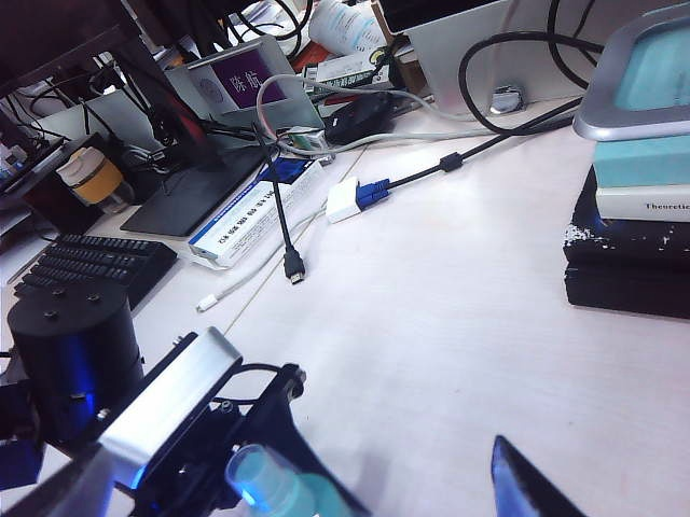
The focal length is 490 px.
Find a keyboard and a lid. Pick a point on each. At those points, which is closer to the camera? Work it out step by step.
Keyboard: at (133, 263), depth ≈ 64.9 cm
Lid: at (84, 161), depth ≈ 88.2 cm
Compare the depths: 64.9 < 88.2
Closer: keyboard
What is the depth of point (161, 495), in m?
0.25
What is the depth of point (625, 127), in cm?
28.5
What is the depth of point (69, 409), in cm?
25.7
